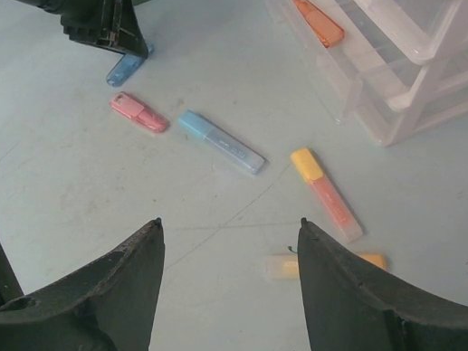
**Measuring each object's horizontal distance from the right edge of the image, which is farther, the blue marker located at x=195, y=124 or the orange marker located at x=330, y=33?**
The blue marker.

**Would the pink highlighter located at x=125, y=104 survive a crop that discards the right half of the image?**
Yes.

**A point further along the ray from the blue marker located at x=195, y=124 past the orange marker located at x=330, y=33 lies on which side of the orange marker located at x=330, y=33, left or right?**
Right.

